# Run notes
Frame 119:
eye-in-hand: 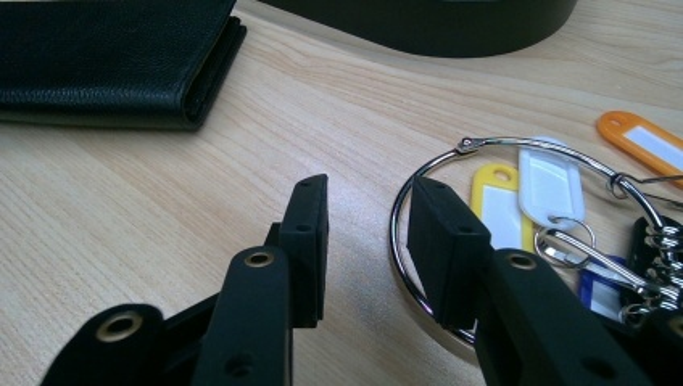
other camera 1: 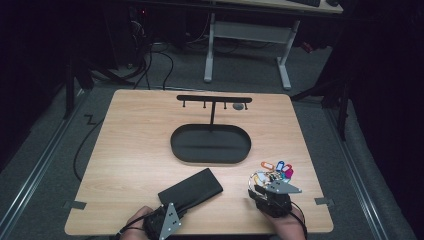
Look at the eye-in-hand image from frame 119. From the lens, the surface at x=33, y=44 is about 17.8 centimetres away.
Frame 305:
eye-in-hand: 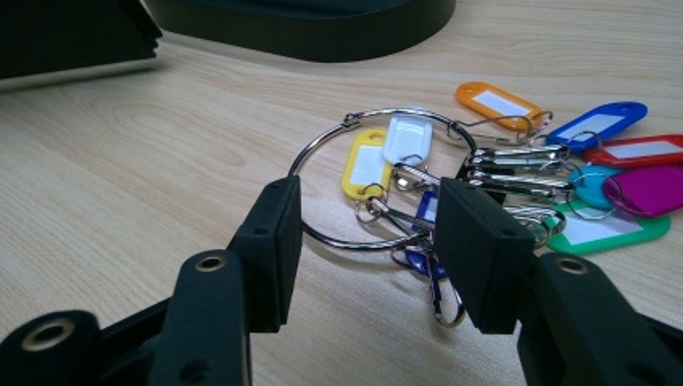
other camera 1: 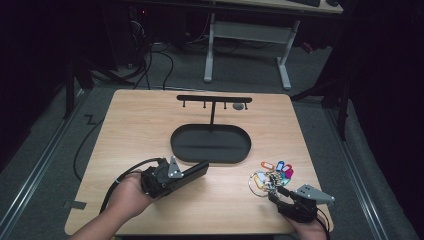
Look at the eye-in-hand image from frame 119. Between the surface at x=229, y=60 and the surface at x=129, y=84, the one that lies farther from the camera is the surface at x=229, y=60.
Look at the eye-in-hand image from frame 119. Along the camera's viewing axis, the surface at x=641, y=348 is 5.9 centimetres out.
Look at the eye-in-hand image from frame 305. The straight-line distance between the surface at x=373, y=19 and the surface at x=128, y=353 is 20.8 centimetres.
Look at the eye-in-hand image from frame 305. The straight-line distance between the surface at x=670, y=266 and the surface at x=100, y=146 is 28.4 centimetres.
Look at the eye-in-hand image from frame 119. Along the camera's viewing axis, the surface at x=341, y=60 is 18.7 centimetres out.
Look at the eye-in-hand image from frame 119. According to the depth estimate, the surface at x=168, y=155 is 15.6 centimetres from the camera.
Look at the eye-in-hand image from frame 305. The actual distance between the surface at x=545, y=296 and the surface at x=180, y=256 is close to 14.1 centimetres.
